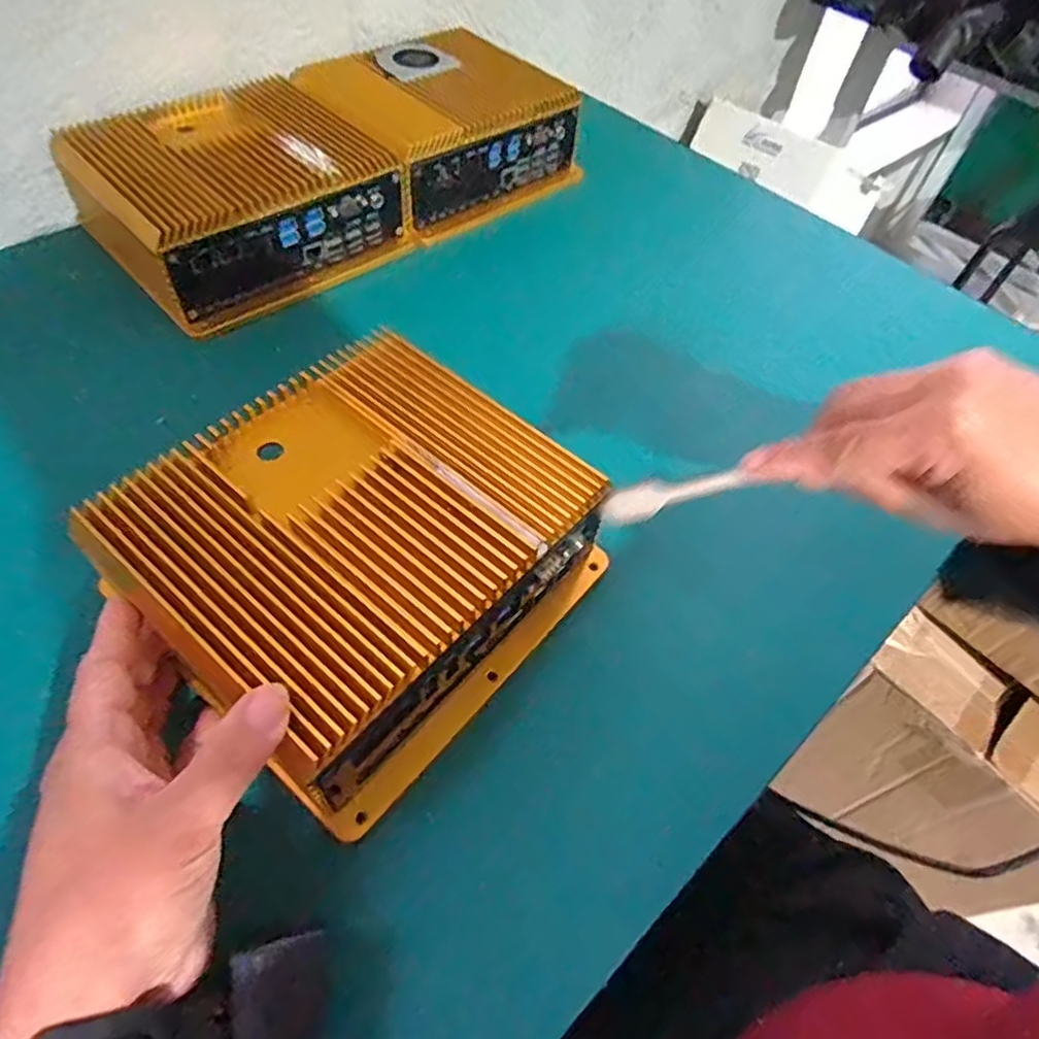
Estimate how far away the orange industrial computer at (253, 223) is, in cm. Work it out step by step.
Opposite edges: (104, 249), (370, 140)
Real size ≈ 20.8 cm
Size in the image = sqrt((370 - 104)^2 + (249 - 140)^2) = 287 px
Focal length ≈ 670 px
Distance = focal length * real size / size in the image = 670 * 20.8 / 287 = 48.6 cm
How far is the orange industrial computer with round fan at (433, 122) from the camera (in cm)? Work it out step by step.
Opposite edges: (292, 74), (580, 174)
Real size ≈ 25.9 cm
Size in the image = sqrt((580 - 292)^2 + (174 - 74)^2) = 305 px
Distance = focal length * real size / size in the image = 670 * 25.9 / 305 = 56.9 cm
